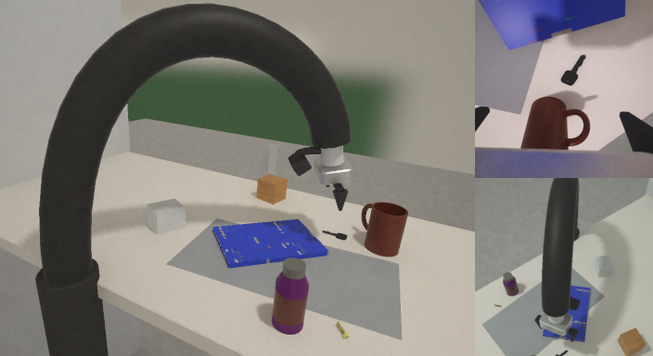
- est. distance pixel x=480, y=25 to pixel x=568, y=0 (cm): 9.9
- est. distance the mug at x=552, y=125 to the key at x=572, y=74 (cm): 7.8
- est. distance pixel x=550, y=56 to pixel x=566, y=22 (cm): 4.9
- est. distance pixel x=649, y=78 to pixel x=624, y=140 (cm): 249.9
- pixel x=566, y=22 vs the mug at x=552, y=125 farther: mug at x=552, y=125
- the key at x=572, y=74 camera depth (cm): 17.5
